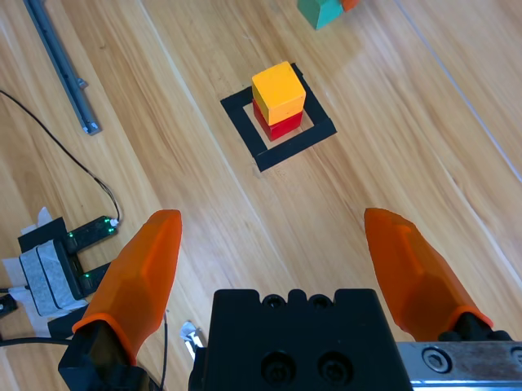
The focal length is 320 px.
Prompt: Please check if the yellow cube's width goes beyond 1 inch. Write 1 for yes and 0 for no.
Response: 1

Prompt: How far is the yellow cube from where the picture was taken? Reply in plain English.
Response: It's about 12.1 inches away.

